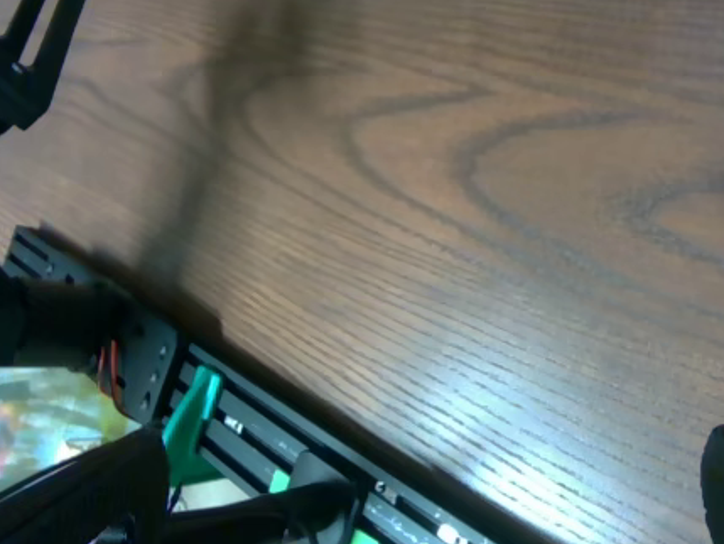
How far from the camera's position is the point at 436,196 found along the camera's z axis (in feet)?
1.01

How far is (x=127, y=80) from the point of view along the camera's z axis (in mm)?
538

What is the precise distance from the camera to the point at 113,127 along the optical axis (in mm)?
538

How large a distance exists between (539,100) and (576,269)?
0.09 metres

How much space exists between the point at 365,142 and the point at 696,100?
189 mm

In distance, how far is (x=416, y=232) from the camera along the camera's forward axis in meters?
0.31

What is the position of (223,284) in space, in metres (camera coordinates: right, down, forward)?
(-0.097, 0.009, 0.407)

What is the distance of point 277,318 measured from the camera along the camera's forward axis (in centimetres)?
36.9

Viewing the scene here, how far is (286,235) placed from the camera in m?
0.38

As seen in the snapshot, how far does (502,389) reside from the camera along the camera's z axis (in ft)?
0.88

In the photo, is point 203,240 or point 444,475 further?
point 203,240

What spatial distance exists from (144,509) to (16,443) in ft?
1.37

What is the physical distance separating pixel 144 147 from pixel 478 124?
325mm

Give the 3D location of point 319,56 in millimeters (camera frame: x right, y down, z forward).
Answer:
(-28, -149, 384)

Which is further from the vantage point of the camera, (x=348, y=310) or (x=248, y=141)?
(x=248, y=141)

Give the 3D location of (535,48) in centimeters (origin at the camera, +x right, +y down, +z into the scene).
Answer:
(9.4, -12.1, 28.4)

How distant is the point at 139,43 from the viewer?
0.54 metres

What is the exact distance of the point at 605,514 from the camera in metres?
0.23

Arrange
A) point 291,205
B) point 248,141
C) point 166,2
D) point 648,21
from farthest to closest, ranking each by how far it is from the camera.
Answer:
point 166,2
point 248,141
point 291,205
point 648,21

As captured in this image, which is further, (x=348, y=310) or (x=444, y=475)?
(x=348, y=310)

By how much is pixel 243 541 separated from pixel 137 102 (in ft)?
1.36

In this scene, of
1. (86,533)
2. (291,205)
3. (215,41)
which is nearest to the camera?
(86,533)

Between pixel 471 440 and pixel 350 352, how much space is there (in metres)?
0.09
